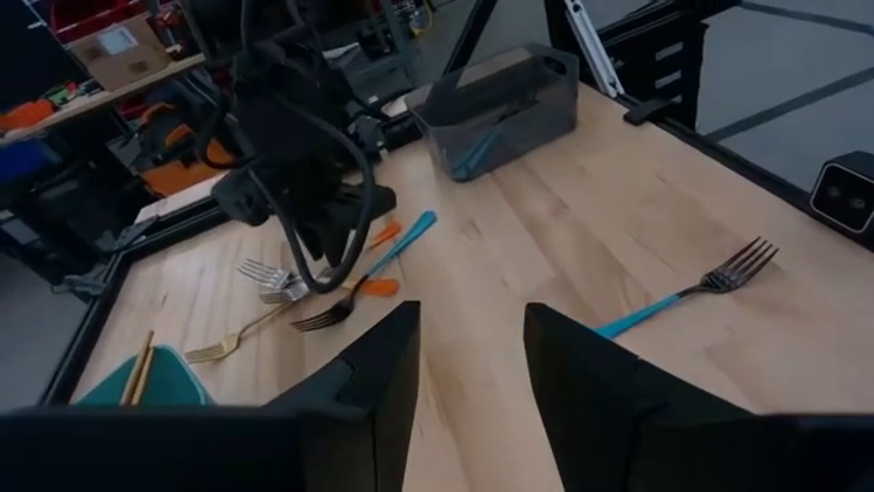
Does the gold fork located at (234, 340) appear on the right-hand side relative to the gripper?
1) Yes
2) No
2) No

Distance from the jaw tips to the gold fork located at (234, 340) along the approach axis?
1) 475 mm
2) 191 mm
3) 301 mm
3) 301 mm

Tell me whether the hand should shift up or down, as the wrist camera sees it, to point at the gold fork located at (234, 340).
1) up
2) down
2) down

